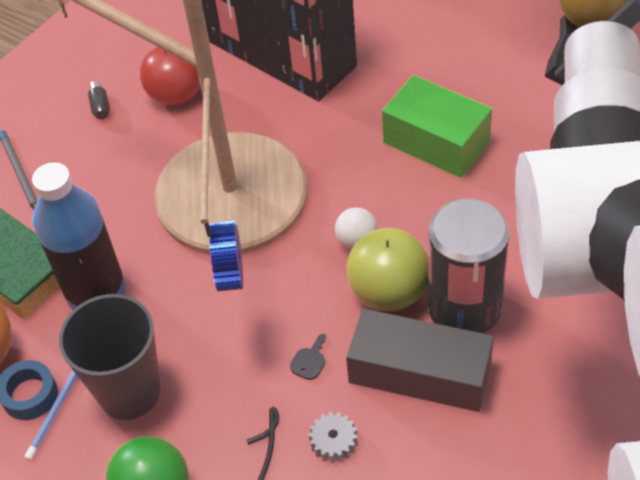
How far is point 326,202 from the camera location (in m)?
1.13

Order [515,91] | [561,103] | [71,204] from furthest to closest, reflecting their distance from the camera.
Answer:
[515,91], [71,204], [561,103]

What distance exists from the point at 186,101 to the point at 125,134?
75mm

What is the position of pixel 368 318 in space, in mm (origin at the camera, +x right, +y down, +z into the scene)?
(42, 67, 989)

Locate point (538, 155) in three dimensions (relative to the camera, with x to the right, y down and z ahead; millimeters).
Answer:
(148, -57, 781)

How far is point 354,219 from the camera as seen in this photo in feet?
3.48

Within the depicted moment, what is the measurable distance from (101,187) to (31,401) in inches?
10.08

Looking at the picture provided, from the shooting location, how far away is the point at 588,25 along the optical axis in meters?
0.88

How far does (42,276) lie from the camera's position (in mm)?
1058

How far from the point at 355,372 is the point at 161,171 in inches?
12.64

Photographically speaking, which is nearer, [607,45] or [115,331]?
[607,45]

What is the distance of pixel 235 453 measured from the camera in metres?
0.97

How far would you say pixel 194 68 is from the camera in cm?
118.9

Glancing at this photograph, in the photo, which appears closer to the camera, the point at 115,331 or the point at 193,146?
the point at 115,331

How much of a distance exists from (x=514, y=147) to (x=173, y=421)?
437mm

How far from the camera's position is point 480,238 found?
93.5cm

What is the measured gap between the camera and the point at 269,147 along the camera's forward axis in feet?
3.79

